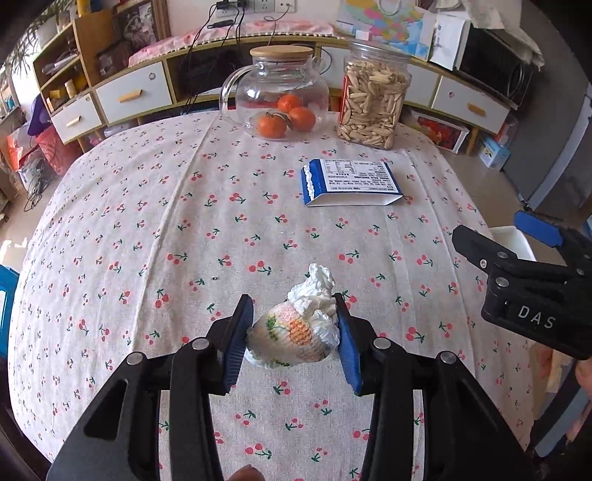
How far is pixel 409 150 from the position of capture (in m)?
0.295

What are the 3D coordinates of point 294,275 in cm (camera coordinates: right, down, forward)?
(0.2, 2.6, 19.0)

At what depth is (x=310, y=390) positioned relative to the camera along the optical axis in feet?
0.460

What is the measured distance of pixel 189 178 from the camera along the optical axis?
24.7 centimetres

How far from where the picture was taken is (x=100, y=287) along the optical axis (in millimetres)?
171

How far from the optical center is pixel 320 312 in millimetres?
95

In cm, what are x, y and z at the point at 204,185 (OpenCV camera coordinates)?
(-10.1, -6.9, 24.4)

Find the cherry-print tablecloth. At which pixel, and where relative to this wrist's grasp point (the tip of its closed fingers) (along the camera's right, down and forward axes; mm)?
(185, 241), offset (-102, -38, 73)

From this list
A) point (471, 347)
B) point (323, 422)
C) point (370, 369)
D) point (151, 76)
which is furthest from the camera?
point (151, 76)

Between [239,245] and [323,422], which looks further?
[239,245]

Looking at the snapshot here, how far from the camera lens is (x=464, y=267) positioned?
19.2cm

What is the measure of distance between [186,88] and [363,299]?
0.939m

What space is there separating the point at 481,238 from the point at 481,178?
1.128 meters

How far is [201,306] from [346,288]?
12.2 centimetres

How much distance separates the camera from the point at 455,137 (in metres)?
0.810

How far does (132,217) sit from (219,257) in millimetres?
130

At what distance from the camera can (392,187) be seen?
22.4 cm

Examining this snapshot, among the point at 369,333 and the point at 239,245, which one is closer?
the point at 369,333
